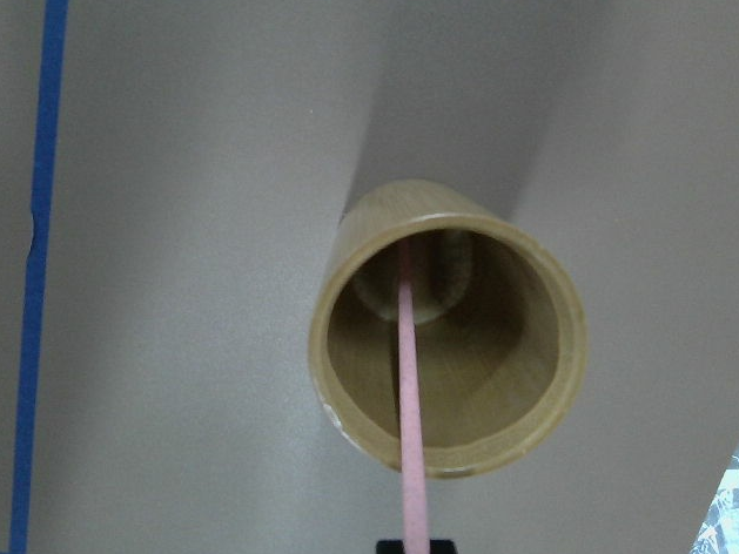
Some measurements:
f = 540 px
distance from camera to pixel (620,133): 26.5 cm
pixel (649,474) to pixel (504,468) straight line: 8.5 cm
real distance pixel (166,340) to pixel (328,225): 10.7 cm
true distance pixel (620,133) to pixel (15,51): 28.9 cm
